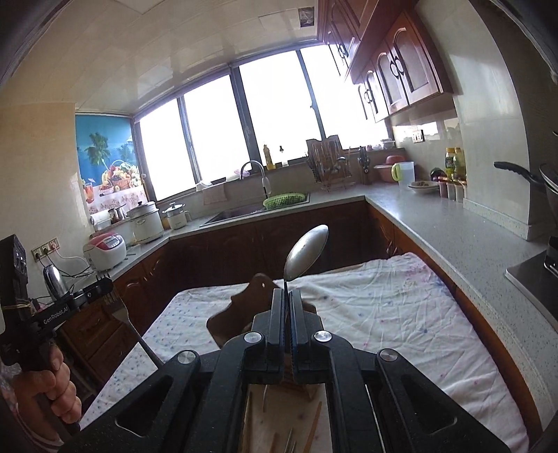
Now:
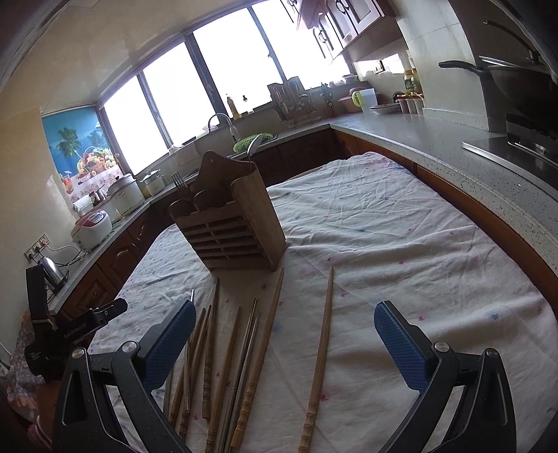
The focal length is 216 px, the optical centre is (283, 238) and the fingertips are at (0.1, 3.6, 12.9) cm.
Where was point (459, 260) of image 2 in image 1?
[474, 411]
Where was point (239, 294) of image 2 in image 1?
[274, 418]
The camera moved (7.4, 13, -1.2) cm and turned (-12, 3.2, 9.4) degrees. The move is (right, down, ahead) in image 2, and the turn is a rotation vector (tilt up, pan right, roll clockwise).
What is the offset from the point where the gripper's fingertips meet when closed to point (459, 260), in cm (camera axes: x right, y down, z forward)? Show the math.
Match in image 1: (474, 411)
Lens distortion: too large to triangulate
Estimated depth ~ 18.6 cm
Right of the camera ~ 20.3 cm
Down from the camera ~ 2.5 cm
Offset = (right, down, depth) - fingertips = (20.3, 2.5, 18.6) - (0.1, 3.6, 12.9) = (20.2, -1.1, 5.7) cm
Would closing now pinch that exact spot? no
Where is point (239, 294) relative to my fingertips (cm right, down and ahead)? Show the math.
Match in image 1: (274, 418)
Lens distortion: too large to triangulate
Estimated depth ~ 29.9 cm
Right of the camera ~ -6.4 cm
Down from the camera ~ 8.0 cm
Offset = (right, down, depth) - fingertips = (-6.4, 8.0, 29.9) - (0.1, 3.6, 12.9) = (-6.5, 4.4, 17.0) cm
Would closing now pinch that exact spot? no
